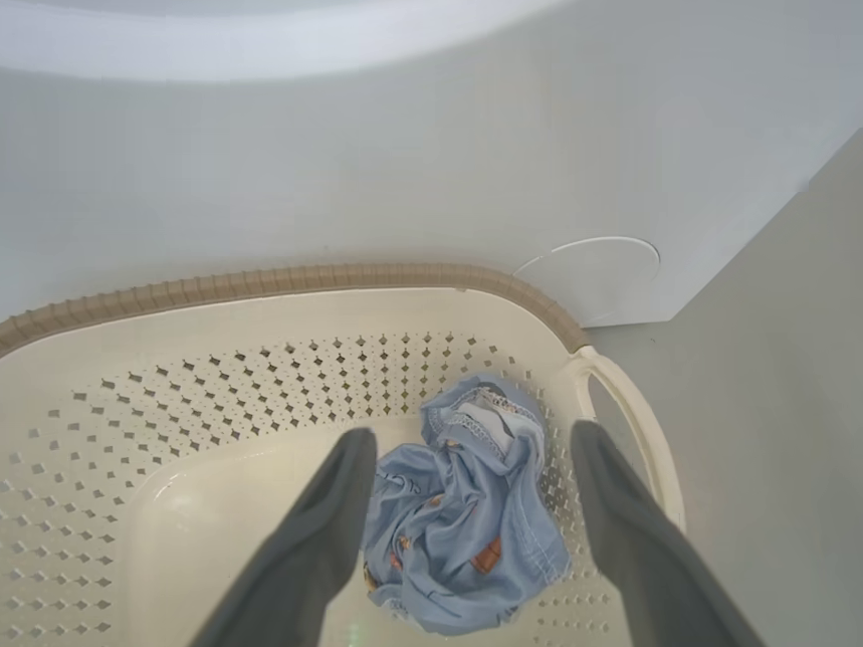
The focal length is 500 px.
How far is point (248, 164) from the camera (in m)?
0.187
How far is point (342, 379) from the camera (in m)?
0.304
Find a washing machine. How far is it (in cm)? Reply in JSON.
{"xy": [247, 170], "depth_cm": 18.9}
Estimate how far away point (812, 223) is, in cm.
51.0
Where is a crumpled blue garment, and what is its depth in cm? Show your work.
Position in the image: (460, 520)
Opposite edges: (435, 396), (479, 630)
Size in the image = sqrt((479 - 435)**2 + (630 - 396)**2) = 238 px
True size ~ 11.5 cm
Distance from the camera = focal length * true size / size in the image = 500 * 11.5 / 238 = 24.2 cm
